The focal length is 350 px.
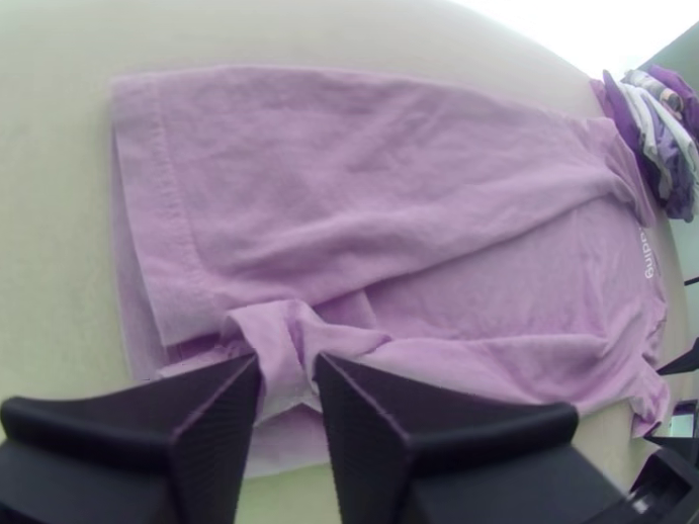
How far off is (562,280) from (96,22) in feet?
1.251

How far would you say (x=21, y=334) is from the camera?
9.5cm

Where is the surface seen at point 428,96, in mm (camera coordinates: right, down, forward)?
(57, -111, 215)

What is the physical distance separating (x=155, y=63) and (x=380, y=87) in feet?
0.445

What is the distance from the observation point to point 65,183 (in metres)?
0.118

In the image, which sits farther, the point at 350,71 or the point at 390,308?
the point at 350,71

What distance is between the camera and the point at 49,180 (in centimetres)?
11.4

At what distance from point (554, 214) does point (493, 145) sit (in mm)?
75

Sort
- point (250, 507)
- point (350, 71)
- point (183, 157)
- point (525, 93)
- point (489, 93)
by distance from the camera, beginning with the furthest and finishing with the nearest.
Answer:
point (525, 93)
point (489, 93)
point (350, 71)
point (183, 157)
point (250, 507)

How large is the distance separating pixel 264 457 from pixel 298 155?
0.464 ft

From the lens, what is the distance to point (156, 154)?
0.139 metres

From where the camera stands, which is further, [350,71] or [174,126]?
[350,71]

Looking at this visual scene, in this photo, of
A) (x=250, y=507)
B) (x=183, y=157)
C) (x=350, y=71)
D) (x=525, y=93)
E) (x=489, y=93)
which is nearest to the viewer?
(x=250, y=507)

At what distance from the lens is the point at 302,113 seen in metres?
0.175

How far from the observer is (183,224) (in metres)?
0.135

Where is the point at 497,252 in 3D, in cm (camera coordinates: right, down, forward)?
(9.5, -0.6, 20.9)

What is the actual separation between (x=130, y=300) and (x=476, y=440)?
5.23 inches

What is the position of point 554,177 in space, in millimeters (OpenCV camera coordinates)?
(182, -72, 260)

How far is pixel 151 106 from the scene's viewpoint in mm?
143

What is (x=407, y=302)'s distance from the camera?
17.2 cm

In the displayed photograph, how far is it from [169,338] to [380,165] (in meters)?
0.138

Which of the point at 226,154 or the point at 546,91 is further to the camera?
the point at 546,91

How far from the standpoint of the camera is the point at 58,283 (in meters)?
0.108
